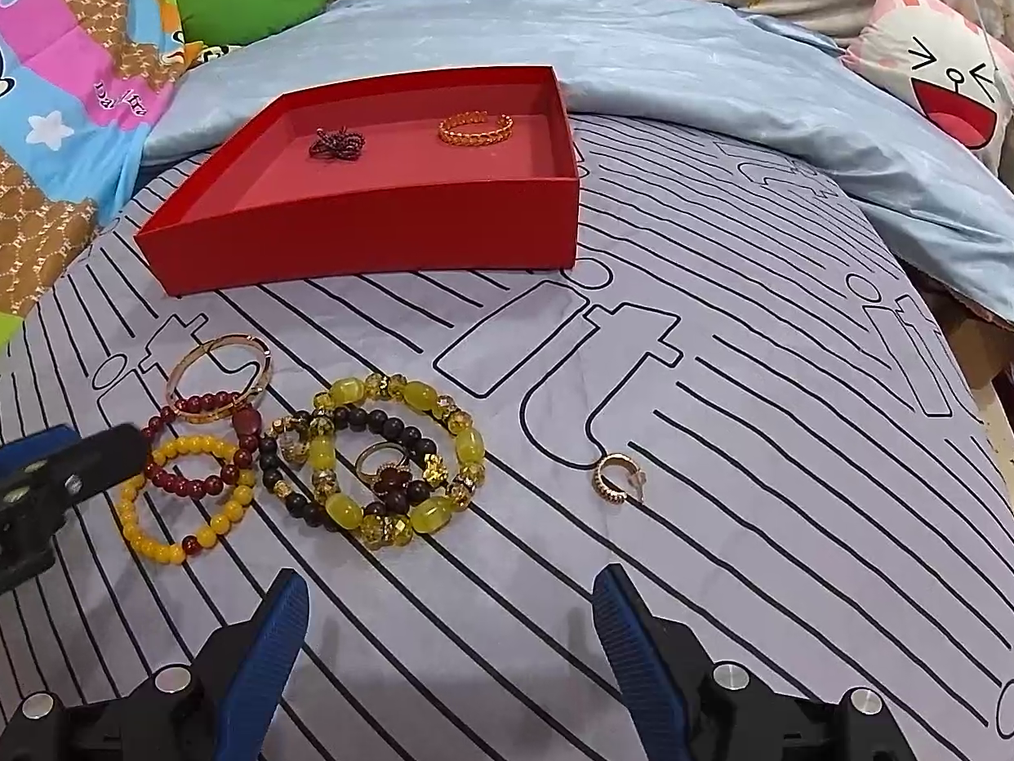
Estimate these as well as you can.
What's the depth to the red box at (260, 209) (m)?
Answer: 0.214 metres
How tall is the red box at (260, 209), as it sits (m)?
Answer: 0.051 metres
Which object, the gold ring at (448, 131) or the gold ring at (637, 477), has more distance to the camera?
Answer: the gold ring at (448, 131)
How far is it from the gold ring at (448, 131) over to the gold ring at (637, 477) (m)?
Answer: 0.309 metres
